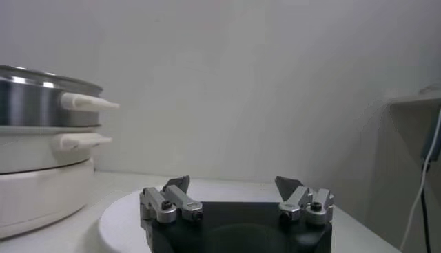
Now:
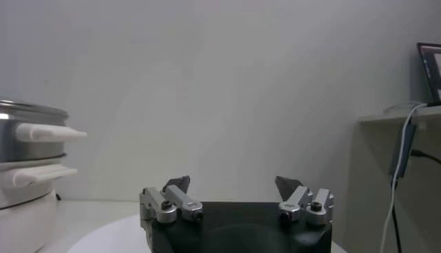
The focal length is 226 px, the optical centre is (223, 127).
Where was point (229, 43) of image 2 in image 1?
[255, 21]
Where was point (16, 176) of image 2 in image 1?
[63, 139]
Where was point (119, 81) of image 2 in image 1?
[146, 59]
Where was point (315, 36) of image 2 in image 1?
[346, 12]
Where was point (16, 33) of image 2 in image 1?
[52, 13]
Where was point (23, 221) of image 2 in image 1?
[68, 181]
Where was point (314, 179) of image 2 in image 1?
[337, 162]
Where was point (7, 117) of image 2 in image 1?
[53, 86]
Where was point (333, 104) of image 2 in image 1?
[362, 84]
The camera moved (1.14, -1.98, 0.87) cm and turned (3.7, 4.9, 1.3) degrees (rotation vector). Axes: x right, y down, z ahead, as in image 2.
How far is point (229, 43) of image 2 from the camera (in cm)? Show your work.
Match in image 1: (255, 21)
Lens distortion: small
Corrected for the turn = (255, 21) rotated by (-3.7, -4.9, -1.3) degrees = (233, 39)
Disparity in x = 233 - 229 = 4 px, too small to triangulate
Estimated depth ~ 68.2 cm
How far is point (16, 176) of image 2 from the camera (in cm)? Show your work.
Match in image 1: (63, 139)
Lens distortion: small
Corrected for the turn = (63, 139) rotated by (-3.7, -4.9, -1.3) degrees = (31, 159)
Disparity in y = 159 - 176 = -17 px
Pixels from centre = 159 - 127 = 32 px
Depth = (focal length * move down - pixels from centre * move ahead) / disparity = (226 * (-1.98) - 32 * 0.87) / (-17) = (-447.48 - 27.84) / (-17) = -475.32 / (-17) = 28.0 cm
